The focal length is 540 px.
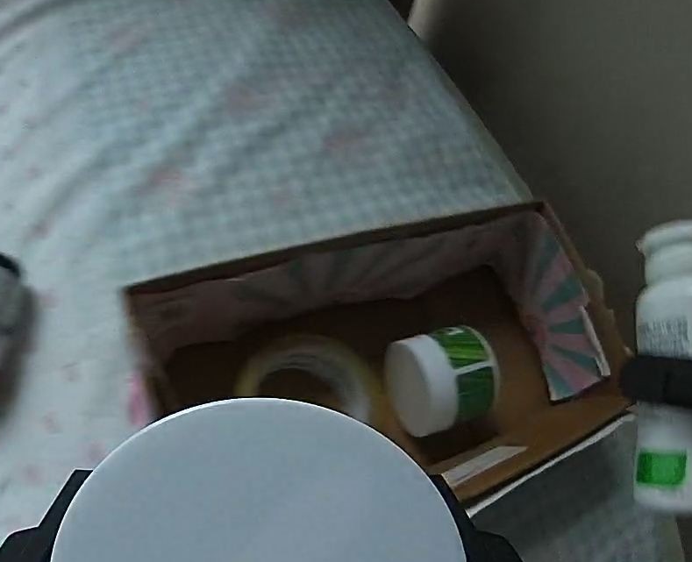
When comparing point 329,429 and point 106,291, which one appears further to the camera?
point 106,291

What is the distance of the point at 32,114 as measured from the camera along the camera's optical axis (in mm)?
422

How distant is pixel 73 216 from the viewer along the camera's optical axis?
0.39 meters

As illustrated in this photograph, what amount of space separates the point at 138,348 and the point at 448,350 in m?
0.20

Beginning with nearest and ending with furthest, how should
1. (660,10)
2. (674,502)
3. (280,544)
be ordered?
1. (280,544)
2. (674,502)
3. (660,10)

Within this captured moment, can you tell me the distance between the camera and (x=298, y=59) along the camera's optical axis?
1.767 feet

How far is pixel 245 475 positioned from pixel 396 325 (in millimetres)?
347

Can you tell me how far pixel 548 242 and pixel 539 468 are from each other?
0.581ft

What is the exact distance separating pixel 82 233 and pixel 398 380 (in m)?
0.26

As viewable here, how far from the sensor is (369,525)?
78 mm

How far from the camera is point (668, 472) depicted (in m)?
0.16

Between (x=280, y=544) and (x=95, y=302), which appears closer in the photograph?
(x=280, y=544)

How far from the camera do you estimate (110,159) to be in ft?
1.38

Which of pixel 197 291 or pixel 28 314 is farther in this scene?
pixel 28 314

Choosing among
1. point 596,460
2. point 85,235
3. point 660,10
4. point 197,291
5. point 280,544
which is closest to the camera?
point 280,544

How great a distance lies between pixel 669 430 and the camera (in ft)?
0.52

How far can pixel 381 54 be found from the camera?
0.58 metres

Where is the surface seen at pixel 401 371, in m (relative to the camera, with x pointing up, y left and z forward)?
(-0.061, -0.039, 0.369)

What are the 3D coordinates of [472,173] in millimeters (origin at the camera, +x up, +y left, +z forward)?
(108, -127, 525)

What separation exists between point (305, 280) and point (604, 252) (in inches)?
19.43

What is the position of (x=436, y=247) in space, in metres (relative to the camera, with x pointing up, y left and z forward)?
(0.024, -0.063, 0.377)

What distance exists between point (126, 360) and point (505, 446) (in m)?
0.27

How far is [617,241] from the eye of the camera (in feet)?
2.12
